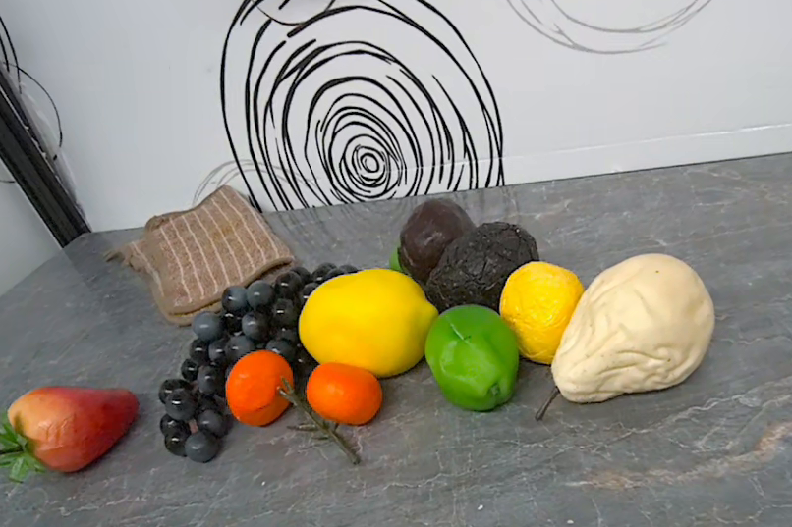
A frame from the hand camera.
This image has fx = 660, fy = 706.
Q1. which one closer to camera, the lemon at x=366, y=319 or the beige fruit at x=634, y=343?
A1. The beige fruit.

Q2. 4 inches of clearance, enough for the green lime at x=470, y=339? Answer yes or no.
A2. Yes.

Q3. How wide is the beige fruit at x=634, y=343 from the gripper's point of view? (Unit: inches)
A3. 3.1 inches.

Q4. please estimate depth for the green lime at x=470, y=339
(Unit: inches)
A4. 14.2 inches.

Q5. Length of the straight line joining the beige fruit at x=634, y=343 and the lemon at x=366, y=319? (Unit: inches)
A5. 6.4 inches.

